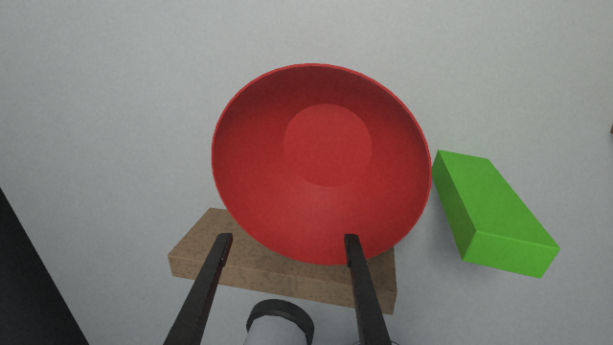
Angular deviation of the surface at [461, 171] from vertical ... 0 degrees
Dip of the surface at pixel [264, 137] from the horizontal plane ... 50 degrees
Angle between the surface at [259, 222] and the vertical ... 21 degrees
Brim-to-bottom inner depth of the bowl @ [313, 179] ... 0.06 m
